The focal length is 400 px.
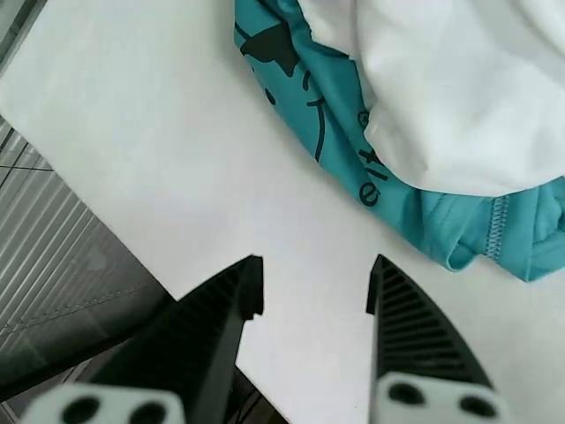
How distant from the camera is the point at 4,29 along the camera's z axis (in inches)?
11.45

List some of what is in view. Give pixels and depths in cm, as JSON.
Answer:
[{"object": "table", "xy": [133, 132], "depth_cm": 26.3}, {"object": "teal shirt", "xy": [300, 71], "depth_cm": 20.5}, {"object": "white shirt", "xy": [459, 79], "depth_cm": 16.7}]

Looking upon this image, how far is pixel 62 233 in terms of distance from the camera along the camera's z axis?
56.7cm

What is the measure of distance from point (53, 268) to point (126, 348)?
0.60 meters

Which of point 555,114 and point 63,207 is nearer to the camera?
point 555,114

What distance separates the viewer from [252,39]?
208mm

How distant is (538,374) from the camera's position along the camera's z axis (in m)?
0.20

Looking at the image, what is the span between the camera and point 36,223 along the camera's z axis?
509 mm

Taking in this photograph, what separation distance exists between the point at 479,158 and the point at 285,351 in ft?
0.49

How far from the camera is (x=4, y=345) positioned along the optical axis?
61.5cm

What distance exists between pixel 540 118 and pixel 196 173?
18.3 cm

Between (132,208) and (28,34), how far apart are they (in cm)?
15.2

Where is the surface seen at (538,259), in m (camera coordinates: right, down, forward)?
(0.123, 0.023, 0.193)

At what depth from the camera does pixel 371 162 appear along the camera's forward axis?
193 mm

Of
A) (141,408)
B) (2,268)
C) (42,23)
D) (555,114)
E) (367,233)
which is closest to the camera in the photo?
(141,408)

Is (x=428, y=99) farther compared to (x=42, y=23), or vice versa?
(x=42, y=23)

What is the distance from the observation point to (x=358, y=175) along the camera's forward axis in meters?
0.21

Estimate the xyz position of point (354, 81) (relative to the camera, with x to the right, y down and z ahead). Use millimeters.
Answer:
(35, -63, 193)
